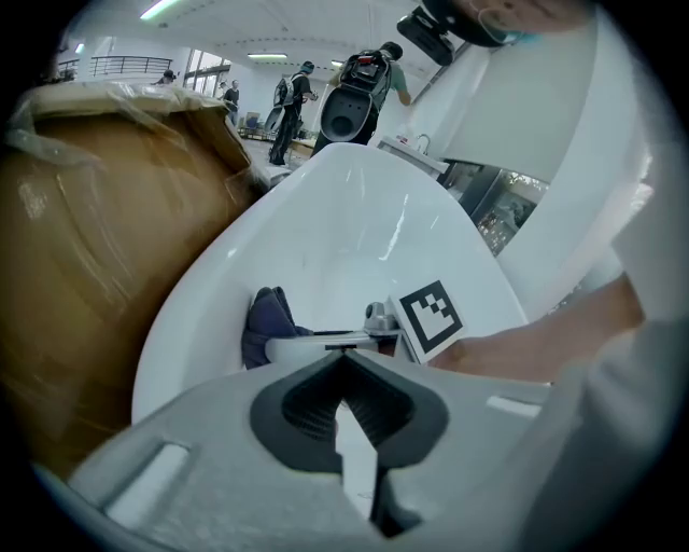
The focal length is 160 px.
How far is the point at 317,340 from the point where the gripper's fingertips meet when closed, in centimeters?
4.4

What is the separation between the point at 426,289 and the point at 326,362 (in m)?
0.110

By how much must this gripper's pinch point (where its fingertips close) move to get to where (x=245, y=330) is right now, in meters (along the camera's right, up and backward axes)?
(-0.113, -0.007, -0.041)

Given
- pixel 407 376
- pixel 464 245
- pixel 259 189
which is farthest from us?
pixel 464 245

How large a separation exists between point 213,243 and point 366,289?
701 mm

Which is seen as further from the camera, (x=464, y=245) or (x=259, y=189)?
(x=464, y=245)

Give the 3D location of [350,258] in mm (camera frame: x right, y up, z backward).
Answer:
(28, 83, -879)

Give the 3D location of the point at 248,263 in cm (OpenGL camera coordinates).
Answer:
(-10.0, 1.0, -15.2)

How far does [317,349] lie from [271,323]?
54mm

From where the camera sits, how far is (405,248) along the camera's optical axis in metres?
0.825

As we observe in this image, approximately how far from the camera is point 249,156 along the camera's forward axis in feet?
0.548

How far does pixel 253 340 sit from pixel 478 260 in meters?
0.663

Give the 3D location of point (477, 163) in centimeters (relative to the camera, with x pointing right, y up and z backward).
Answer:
(94.3, 78.5, -83.1)

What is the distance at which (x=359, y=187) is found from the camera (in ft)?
2.592

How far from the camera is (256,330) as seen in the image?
149 mm

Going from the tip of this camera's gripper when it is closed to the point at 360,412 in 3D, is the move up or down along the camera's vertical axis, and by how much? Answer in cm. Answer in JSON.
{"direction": "down", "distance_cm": 3.6}

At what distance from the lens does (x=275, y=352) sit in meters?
0.138

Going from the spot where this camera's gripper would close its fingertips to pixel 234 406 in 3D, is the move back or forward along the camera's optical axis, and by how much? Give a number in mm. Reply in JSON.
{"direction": "back", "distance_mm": 66}

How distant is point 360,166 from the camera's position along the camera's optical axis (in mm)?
750

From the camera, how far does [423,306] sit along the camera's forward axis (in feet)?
0.447

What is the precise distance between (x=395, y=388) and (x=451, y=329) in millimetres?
104

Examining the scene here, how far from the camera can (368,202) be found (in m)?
0.828

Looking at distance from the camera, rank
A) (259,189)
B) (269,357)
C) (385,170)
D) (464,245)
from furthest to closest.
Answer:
1. (385,170)
2. (464,245)
3. (259,189)
4. (269,357)

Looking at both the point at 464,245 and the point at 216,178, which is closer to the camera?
the point at 216,178

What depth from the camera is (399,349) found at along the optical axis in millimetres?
129

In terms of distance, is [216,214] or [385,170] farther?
[385,170]

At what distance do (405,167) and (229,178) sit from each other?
0.928 metres
